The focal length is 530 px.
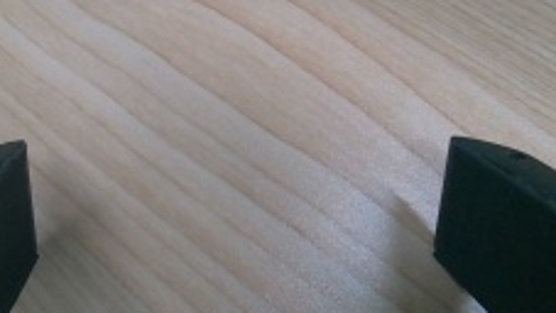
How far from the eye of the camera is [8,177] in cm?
7.4

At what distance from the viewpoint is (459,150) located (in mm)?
86

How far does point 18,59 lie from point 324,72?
0.230ft

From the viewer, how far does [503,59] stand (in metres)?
0.132

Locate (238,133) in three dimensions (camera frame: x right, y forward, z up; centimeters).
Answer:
(-0.9, 11.4, 0.5)

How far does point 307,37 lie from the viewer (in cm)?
12.7

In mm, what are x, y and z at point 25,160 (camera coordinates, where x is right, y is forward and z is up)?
(-40, 80, -1)

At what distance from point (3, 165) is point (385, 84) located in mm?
84

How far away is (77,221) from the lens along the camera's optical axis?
0.329 ft

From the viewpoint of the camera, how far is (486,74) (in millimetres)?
130

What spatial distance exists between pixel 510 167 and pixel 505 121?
1.93 inches

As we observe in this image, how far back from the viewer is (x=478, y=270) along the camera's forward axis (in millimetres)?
84

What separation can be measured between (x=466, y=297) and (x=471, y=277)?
21 millimetres

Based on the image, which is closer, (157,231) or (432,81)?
(157,231)

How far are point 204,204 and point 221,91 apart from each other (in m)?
0.027

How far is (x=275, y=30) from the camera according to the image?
12.7 cm

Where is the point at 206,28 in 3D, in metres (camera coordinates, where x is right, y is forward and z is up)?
(-0.017, 0.125, 0.031)

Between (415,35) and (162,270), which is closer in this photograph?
(162,270)

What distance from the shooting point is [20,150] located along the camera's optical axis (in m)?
0.079

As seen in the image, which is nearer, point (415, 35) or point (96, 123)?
point (96, 123)
